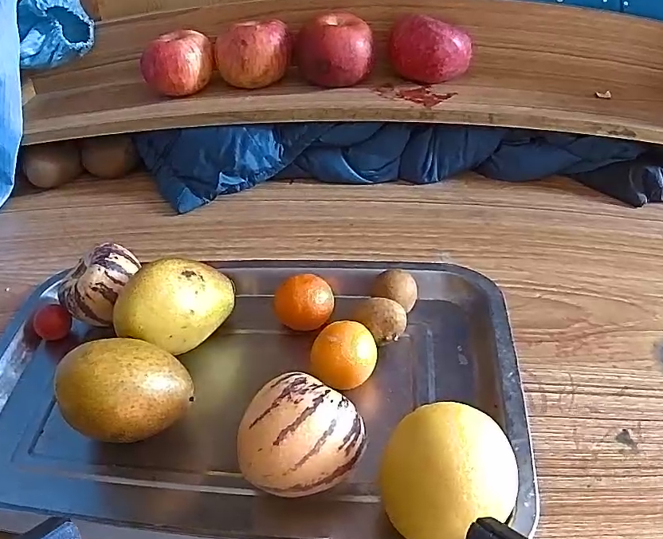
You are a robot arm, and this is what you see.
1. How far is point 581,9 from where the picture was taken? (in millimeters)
462 millimeters
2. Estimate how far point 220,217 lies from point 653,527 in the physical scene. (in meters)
0.359 meters
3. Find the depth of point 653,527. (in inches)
8.7 inches
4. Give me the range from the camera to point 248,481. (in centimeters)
23.4 centimeters
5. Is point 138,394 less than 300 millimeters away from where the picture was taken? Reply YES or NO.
YES
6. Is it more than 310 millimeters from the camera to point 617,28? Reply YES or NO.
YES
